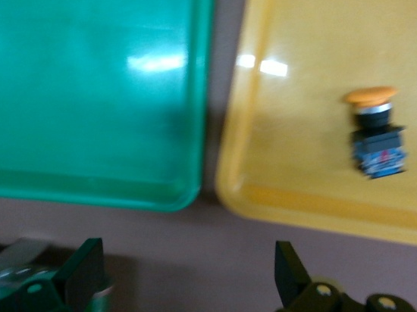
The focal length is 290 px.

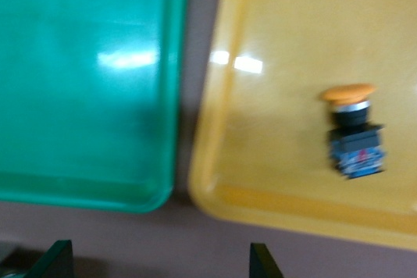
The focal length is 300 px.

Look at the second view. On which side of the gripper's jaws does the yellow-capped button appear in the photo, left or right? right
